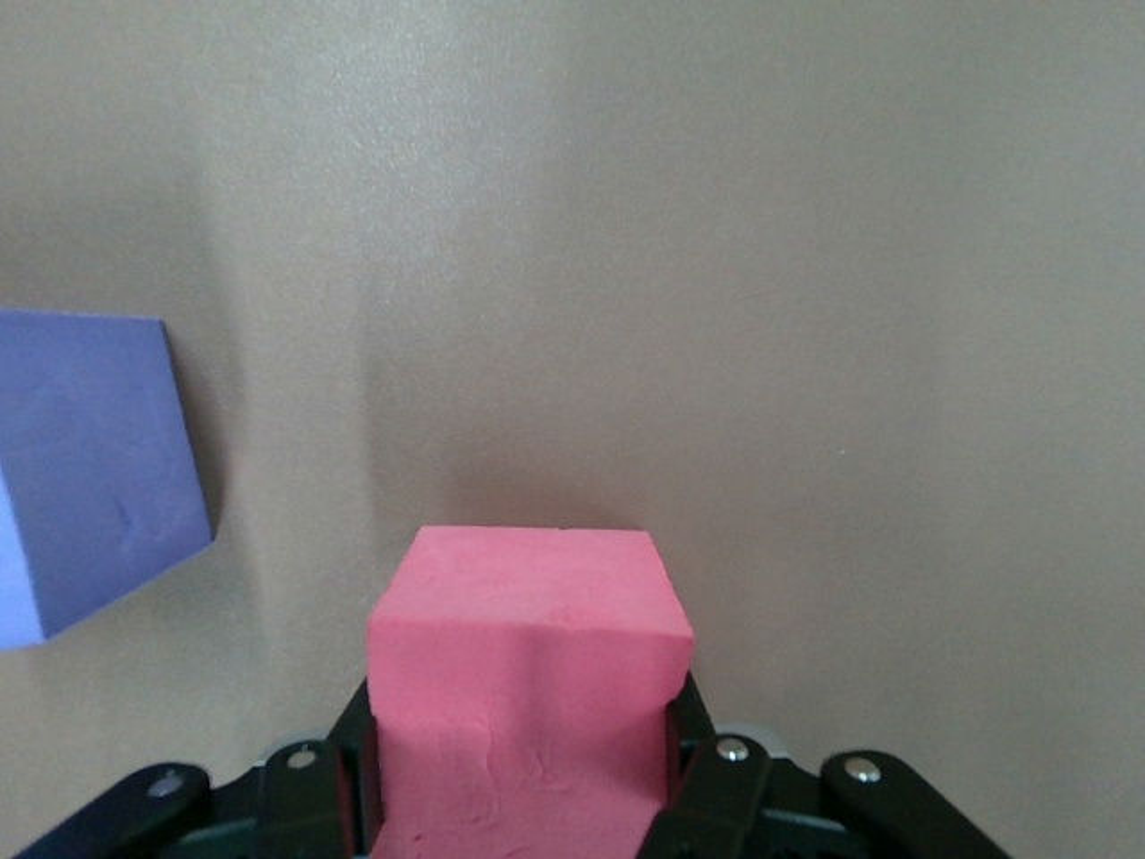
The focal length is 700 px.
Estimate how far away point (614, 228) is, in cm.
17.2
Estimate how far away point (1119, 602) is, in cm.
19.1
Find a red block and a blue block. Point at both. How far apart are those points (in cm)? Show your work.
Red block: pixel (530, 648), depth ≈ 12.3 cm
Blue block: pixel (101, 493), depth ≈ 14.0 cm
Difference across the image ≈ 9.3 cm
Depth difference = 14.0 - 12.3 = 1.7 cm
Distance = √(difference across the image² + depth difference²) = √(9.3² + 1.7²) = 9.5 cm
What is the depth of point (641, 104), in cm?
16.8
